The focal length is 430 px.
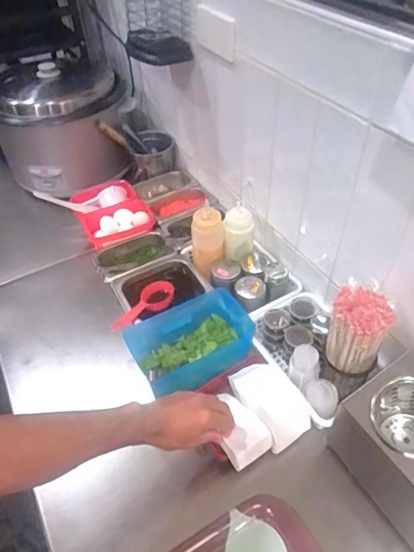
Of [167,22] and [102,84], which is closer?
[167,22]

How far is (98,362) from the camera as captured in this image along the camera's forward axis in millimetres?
847

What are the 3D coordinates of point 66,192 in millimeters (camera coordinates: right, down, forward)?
(-387, -230, 1171)

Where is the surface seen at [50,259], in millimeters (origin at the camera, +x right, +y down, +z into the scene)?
(-389, -41, 1058)

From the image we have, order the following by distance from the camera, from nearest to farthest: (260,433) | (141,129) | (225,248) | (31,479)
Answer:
(31,479) → (260,433) → (225,248) → (141,129)

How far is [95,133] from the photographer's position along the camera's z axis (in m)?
1.144

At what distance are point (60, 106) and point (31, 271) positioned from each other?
0.413m

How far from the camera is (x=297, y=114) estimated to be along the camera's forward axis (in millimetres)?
724

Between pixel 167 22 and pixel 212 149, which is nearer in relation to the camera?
pixel 167 22

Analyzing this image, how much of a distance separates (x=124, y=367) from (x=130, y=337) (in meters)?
0.074

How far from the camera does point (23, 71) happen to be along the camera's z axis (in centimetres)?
138.2

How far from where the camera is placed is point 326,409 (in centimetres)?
69.0

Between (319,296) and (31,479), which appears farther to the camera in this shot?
(319,296)

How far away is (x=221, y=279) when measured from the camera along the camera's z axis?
0.896 metres

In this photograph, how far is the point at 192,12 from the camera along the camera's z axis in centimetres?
86.6

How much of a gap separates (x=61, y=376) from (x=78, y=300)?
222 mm

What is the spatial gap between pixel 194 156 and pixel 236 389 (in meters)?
0.690

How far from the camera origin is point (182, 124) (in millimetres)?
1137

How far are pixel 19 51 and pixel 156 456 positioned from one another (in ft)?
4.150

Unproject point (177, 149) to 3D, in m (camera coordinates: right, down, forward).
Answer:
(-0.085, -0.356, 1.203)

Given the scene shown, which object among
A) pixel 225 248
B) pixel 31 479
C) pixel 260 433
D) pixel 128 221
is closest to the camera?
pixel 31 479

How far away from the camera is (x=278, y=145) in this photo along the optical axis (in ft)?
2.683

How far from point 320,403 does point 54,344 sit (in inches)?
20.57
